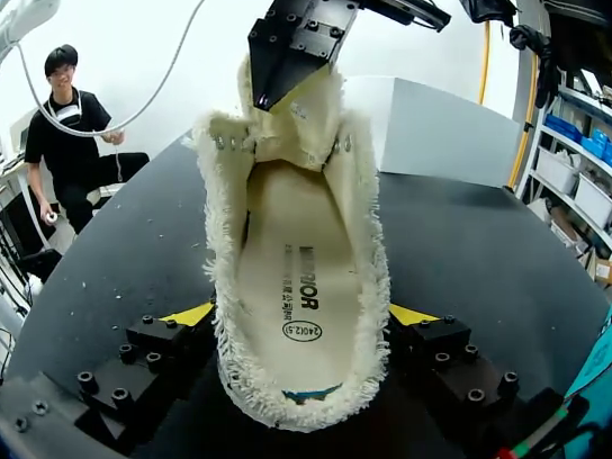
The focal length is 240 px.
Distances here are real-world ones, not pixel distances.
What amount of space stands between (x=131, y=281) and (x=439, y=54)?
1991mm

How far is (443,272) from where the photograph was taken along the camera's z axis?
0.165 m

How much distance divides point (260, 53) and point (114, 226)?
0.210m

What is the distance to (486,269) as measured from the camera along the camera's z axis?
167mm

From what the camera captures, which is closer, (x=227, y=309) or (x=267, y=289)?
(x=227, y=309)

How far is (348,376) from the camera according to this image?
0.227 ft

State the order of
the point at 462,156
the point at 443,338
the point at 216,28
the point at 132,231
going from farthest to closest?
the point at 216,28
the point at 462,156
the point at 132,231
the point at 443,338

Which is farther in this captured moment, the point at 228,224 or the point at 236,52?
the point at 236,52

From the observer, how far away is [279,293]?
113mm

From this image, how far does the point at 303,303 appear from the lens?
109 millimetres

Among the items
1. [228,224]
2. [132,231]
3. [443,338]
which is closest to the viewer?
[443,338]

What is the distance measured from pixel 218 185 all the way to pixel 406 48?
176.0 centimetres

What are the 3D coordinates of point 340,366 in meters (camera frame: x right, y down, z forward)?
(0.013, 0.050, 0.075)

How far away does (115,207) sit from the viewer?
0.695 feet

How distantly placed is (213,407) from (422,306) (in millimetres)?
137

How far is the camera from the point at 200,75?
115.4 cm

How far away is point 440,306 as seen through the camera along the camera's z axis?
138 mm

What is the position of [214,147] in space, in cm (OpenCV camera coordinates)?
(-4.2, -3.8, 9.9)

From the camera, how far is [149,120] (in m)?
1.251

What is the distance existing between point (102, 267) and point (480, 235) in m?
0.367

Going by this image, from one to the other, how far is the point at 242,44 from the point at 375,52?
0.844 m

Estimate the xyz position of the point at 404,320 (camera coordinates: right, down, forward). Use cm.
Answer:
(4.0, 3.6, 8.5)
